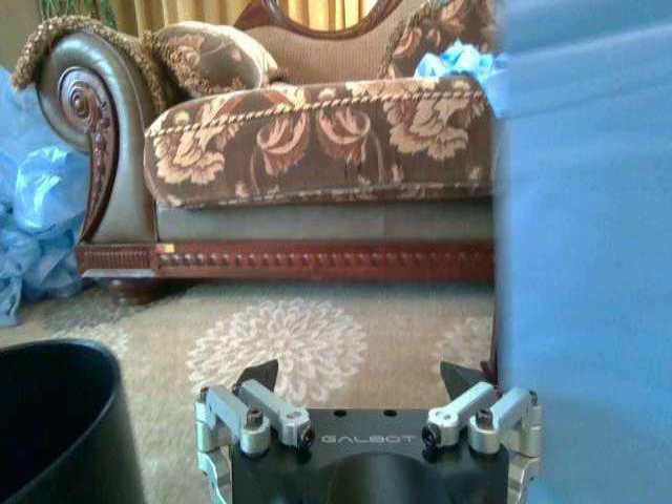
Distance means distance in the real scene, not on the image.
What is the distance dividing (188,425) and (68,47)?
0.832m

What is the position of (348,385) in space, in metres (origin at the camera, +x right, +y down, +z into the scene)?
(0.017, 0.203, 0.722)

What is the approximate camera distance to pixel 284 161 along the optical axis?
2.780 ft

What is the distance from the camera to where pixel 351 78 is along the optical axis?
1.594m

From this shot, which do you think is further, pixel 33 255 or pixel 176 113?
pixel 33 255

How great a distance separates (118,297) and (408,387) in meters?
0.948

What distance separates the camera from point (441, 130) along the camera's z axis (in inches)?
31.63

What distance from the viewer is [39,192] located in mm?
1042

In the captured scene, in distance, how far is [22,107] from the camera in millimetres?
1275

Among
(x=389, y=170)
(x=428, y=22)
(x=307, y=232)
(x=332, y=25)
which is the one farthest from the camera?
(x=332, y=25)

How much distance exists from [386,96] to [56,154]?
1.090m

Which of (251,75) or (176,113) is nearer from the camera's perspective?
(176,113)

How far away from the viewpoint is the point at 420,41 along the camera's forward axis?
133.6cm

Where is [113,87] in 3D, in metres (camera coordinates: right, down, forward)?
(-0.613, -0.346, 0.916)

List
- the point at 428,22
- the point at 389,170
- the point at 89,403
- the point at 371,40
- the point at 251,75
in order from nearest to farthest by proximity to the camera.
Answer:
1. the point at 89,403
2. the point at 389,170
3. the point at 251,75
4. the point at 428,22
5. the point at 371,40

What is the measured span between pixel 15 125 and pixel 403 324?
1.481 m

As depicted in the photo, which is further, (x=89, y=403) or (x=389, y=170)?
(x=389, y=170)

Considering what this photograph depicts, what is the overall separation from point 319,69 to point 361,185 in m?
0.946

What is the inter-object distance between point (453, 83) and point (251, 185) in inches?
20.93

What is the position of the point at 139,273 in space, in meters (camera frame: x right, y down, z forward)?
(-0.599, 0.035, 1.011)

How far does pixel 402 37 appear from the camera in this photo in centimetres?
135.5

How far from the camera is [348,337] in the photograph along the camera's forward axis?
34.33 inches

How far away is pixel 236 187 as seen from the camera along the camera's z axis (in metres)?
0.867
